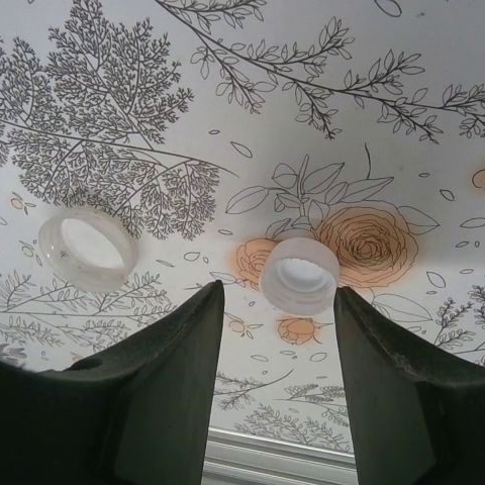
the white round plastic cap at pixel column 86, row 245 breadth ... 4.0 cm
